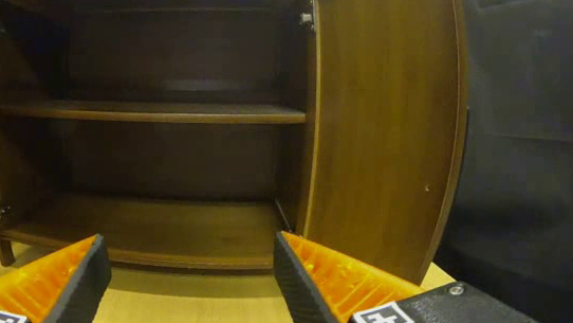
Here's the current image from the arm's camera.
camera to the spot at pixel x=410, y=209 distance pls
29.7 centimeters.
How far off is the spot at pixel x=222, y=196 from the spot at pixel x=238, y=101?
29.9 centimeters.
Estimate the camera's range to the spot at pixel x=222, y=196.
91.1 centimeters.
